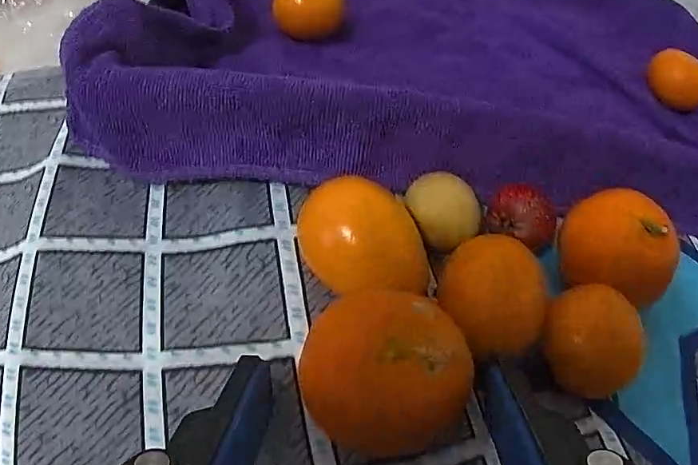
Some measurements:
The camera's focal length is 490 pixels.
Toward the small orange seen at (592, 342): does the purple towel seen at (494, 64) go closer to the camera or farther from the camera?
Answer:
closer
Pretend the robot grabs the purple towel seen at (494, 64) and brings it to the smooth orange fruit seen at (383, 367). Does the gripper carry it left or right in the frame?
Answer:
left
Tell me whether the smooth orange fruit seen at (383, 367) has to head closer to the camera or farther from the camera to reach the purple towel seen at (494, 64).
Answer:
farther
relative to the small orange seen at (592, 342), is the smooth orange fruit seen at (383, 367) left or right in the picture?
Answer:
left
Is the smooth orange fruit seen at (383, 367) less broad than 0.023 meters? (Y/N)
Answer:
N
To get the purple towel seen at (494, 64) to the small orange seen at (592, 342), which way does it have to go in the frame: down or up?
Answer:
down
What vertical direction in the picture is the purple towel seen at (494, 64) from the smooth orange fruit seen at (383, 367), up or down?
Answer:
up
